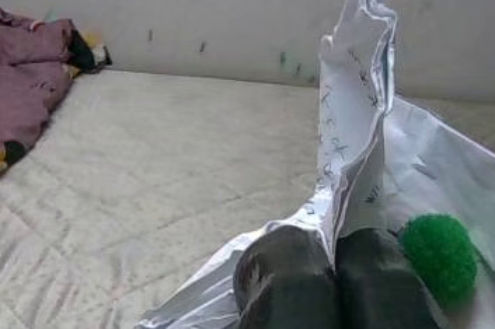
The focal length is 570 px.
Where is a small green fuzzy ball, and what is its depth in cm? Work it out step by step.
Position in the image: (438, 248)
Edge pixels: (420, 216), (468, 296)
Apparent size = √((468 - 420)² + (296 - 216)²) = 93 px
Actual size ≈ 2.0 cm
Distance from the camera = focal length × actual size / apparent size = 570 × 2.0 / 93 = 12.3 cm
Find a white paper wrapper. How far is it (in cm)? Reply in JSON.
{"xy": [394, 164], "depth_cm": 12.2}
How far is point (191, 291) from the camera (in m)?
0.120
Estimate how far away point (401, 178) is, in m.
0.121
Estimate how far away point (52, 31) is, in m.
1.218
